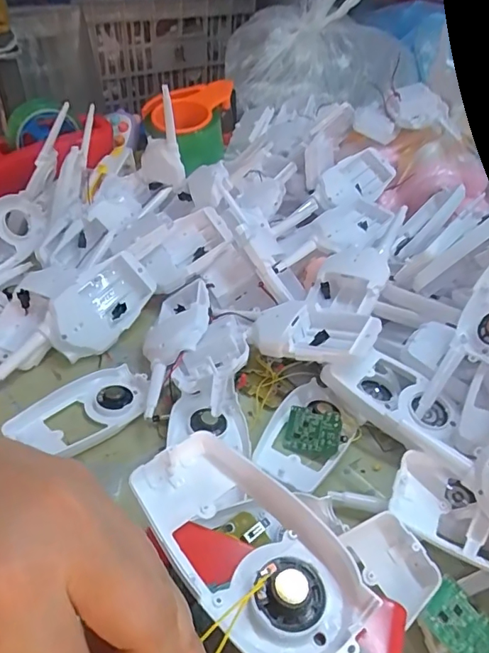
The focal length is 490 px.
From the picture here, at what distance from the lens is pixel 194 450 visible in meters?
0.243

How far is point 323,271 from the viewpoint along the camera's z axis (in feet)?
1.504

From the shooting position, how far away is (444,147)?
0.602 metres

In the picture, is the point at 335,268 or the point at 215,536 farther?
the point at 335,268

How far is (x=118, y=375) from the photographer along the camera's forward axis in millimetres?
411

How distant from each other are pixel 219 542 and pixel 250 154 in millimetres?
407

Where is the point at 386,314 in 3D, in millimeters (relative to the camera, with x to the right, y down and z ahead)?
(127, -10, 439)

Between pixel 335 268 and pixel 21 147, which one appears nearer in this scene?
pixel 335 268

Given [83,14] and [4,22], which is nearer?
[4,22]

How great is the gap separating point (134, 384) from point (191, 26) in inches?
47.38

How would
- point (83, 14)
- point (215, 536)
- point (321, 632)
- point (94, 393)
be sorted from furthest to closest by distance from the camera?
point (83, 14) > point (94, 393) > point (215, 536) > point (321, 632)

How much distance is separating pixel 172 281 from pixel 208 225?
70mm

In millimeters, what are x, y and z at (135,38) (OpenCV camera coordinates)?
(-265, -700, 1215)

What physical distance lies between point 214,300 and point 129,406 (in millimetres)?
149

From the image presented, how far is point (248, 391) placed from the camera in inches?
16.14

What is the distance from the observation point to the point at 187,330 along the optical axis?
0.407m

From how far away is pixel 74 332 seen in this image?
419mm

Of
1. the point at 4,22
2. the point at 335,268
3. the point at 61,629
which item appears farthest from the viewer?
the point at 4,22

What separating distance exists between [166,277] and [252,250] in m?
0.092

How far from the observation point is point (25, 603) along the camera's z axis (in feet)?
0.377

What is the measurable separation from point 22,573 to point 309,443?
27.3 cm

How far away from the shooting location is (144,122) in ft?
2.211

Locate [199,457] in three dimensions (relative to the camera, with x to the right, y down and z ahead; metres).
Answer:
(-0.023, 0.066, 0.244)
